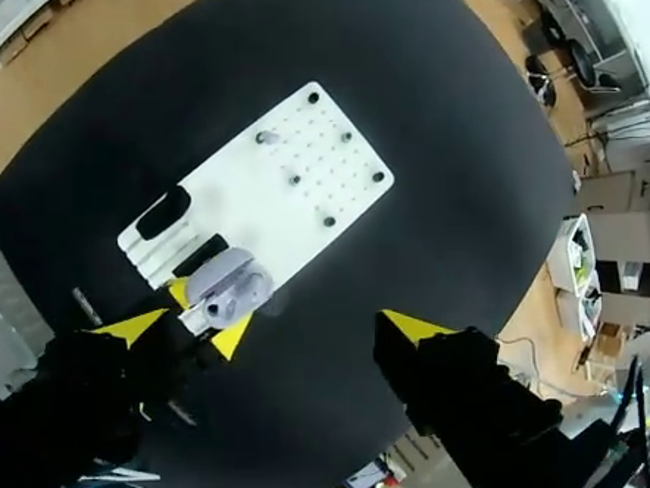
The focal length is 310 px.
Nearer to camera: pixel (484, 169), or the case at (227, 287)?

case at (227, 287)

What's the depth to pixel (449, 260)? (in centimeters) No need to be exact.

40

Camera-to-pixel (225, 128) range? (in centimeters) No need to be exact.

32

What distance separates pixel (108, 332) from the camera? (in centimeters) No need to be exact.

7

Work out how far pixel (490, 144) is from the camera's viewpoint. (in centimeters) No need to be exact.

42

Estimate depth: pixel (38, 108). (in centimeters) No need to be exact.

78

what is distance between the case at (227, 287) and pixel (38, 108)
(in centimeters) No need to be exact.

139

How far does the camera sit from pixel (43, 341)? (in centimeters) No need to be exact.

24

